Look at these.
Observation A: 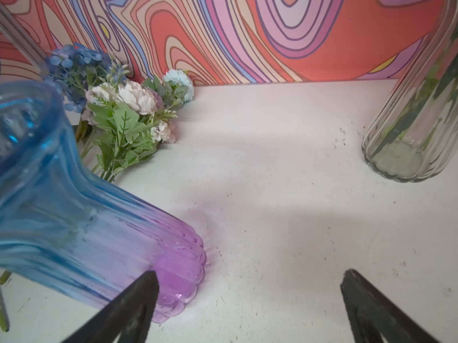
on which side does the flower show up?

left

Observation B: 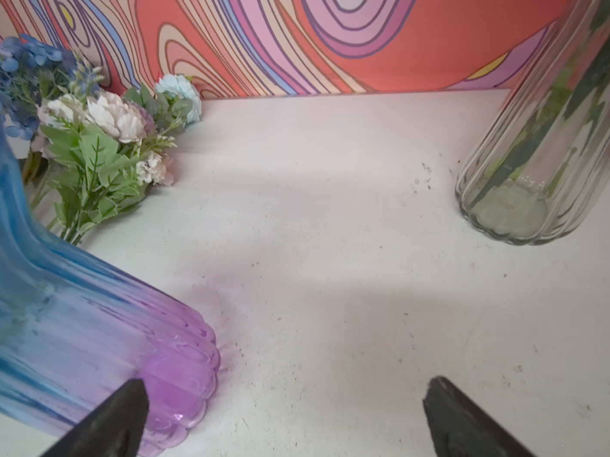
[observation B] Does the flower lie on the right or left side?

left

